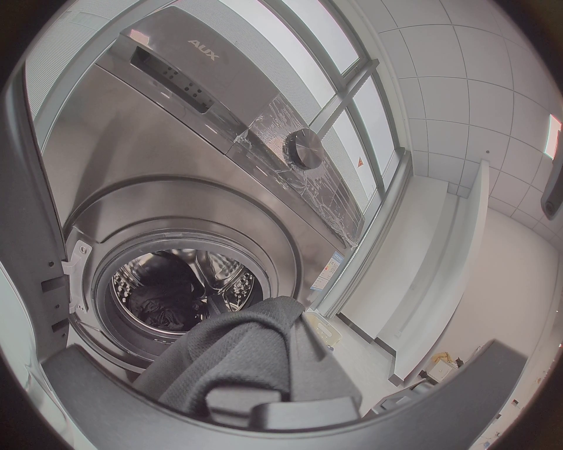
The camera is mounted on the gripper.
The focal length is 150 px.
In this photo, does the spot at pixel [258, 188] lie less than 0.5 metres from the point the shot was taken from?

Yes

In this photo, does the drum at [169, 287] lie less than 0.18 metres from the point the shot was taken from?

No

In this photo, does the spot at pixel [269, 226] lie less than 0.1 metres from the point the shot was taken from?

No

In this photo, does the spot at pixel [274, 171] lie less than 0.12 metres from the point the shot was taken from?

No

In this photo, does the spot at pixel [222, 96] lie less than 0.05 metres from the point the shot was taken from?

No

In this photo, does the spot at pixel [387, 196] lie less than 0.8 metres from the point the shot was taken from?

No

